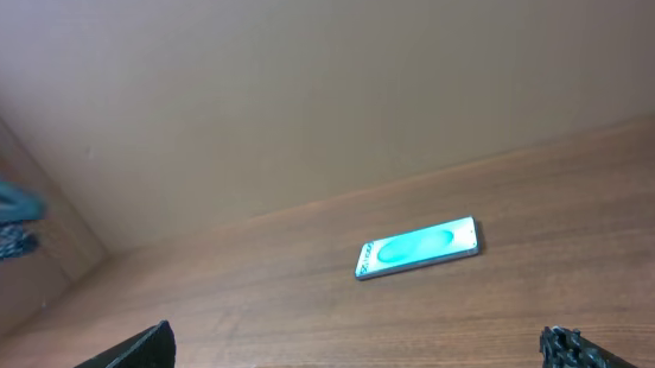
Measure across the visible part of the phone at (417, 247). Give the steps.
Physical size ≈ 14.2 cm
Edge pixels: (359, 261), (476, 234)
Apparent size = √((476 - 359)² + (261 - 234)²) = 120 px
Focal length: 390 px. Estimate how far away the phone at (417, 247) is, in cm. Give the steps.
Depth = focal length × physical size / apparent size = 390 × 14.2 / 120 = 46.1 cm
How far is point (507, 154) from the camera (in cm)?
57.6
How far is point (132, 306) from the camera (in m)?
0.643
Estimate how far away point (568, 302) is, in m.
0.307
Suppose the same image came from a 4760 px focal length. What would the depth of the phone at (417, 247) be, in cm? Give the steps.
Depth = focal length × physical size / apparent size = 4760 × 14.2 / 120 = 563.3 cm
